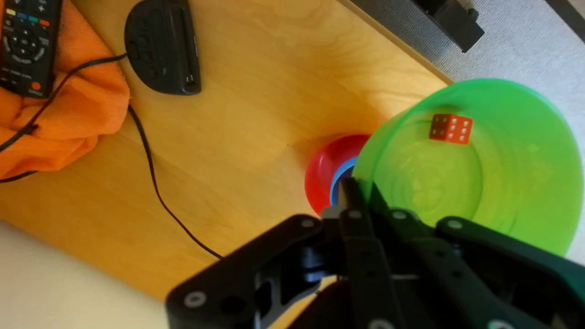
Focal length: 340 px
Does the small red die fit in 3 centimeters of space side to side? Yes.
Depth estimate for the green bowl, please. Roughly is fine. 20 centimeters.
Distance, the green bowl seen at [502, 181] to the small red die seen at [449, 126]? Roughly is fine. 5 centimeters.
